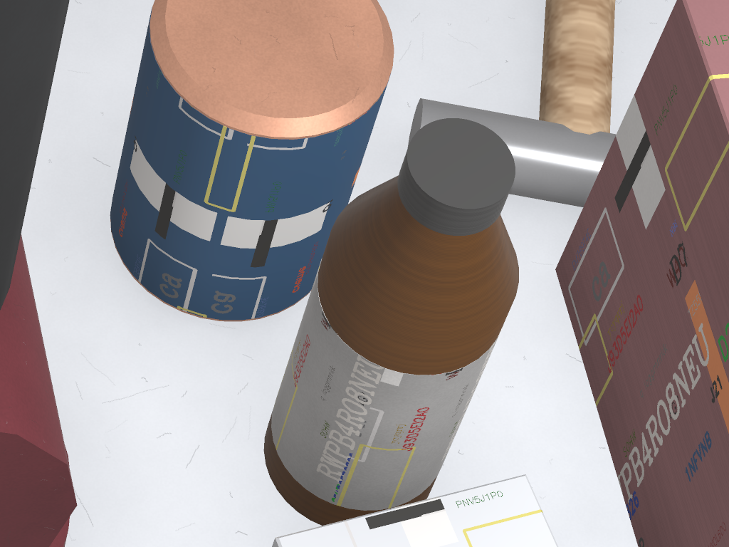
Find the depth of point [409, 400]. (Unit: meters)
=> 0.813
The can at pixel [245, 147] is how far from the camera, in meters?
=> 0.830
How far is the bottle at pixel [396, 329] from me, looking through this camera, in meters?
=> 0.786
How far is point [370, 152] beyond point [721, 42] as seen from the camera, in meters?
=> 0.143
Distance from point [721, 42] to the bottle at pixel [396, 329], in meters?
=> 0.130
Along the viewing direction, how far away is point [569, 261], in meters?
=> 0.934
If I'm looking through this camera, how far away is point [189, 280], in meters?
=> 0.892
So how far away from us is point [238, 87] in this picture, in meters?
=> 0.827
